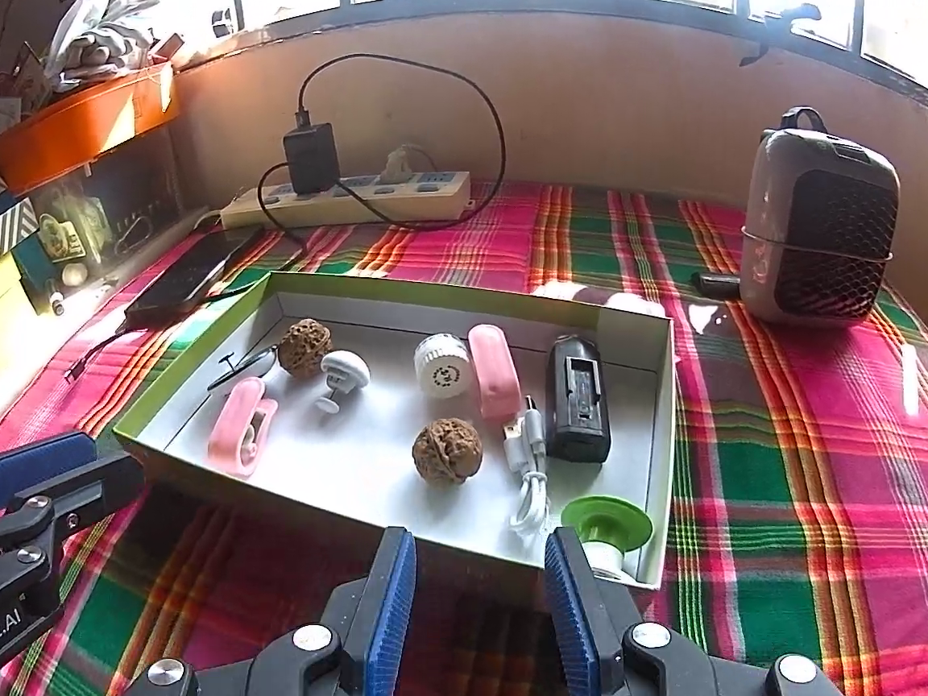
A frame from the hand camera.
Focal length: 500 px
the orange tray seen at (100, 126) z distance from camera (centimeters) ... 32.8
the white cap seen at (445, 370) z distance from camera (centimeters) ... 23.3
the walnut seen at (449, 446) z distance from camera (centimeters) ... 19.4
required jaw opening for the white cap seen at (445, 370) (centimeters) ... 2.6
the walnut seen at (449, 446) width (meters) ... 0.028
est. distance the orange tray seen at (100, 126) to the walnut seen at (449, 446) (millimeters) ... 500
